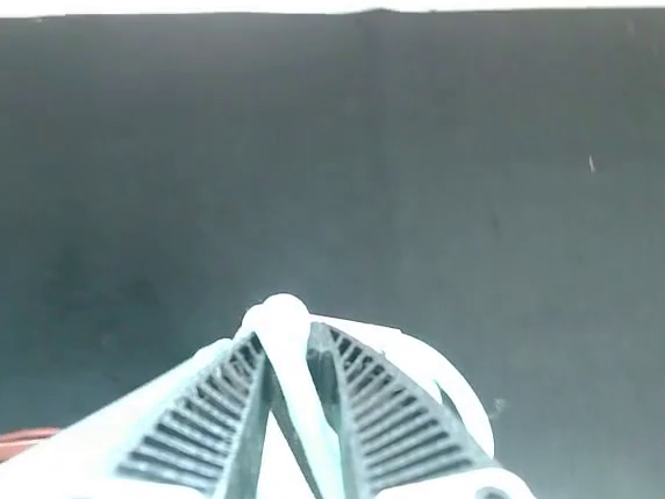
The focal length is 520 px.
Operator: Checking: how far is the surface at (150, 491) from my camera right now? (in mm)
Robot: 75 mm
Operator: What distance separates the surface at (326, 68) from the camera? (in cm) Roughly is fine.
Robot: 43 cm
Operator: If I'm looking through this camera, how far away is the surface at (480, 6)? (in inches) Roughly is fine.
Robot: 18 in
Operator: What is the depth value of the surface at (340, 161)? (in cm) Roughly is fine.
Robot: 39 cm
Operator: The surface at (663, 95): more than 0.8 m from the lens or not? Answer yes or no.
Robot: No
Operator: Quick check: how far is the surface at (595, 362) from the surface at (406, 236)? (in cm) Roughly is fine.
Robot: 15 cm
